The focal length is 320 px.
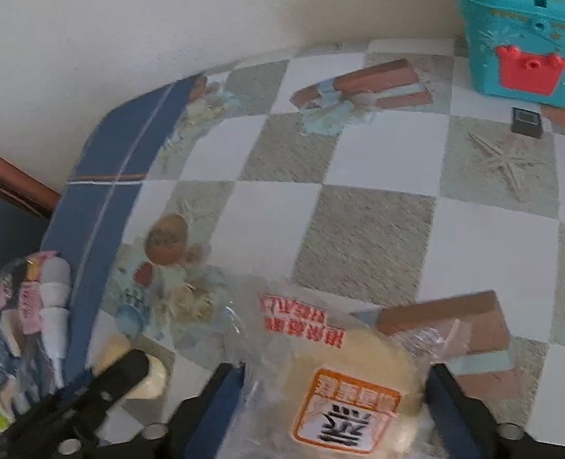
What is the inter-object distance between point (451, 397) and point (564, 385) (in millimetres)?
71

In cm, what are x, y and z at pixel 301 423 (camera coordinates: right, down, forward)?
(0.4, 6.0, 8.6)

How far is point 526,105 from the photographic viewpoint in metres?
0.14

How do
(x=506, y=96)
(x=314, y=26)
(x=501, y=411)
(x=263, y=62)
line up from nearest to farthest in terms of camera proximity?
(x=501, y=411) < (x=506, y=96) < (x=314, y=26) < (x=263, y=62)

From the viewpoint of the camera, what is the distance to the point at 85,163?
1.370 ft

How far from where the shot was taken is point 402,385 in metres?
0.09

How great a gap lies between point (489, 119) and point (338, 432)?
0.18 meters

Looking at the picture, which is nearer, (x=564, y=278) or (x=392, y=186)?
(x=564, y=278)

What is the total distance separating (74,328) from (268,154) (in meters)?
0.25

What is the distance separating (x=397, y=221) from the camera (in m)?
0.15

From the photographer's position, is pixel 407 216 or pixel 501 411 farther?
pixel 407 216

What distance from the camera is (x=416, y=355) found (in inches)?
4.84

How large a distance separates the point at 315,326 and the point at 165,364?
139mm

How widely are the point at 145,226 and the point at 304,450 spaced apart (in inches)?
8.73

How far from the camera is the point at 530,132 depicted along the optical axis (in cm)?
13.7

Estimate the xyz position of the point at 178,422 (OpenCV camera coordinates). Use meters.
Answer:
(-0.031, 0.052, 0.074)

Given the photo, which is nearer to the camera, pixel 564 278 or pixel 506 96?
pixel 564 278

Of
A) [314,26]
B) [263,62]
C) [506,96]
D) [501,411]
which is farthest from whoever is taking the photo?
[263,62]

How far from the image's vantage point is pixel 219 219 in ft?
0.70

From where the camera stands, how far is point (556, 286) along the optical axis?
0.10 metres

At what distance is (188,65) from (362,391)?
0.38 metres

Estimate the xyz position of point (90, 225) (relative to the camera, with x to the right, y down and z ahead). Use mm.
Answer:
(-222, -14, 320)

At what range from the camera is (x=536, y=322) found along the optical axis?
0.10 meters
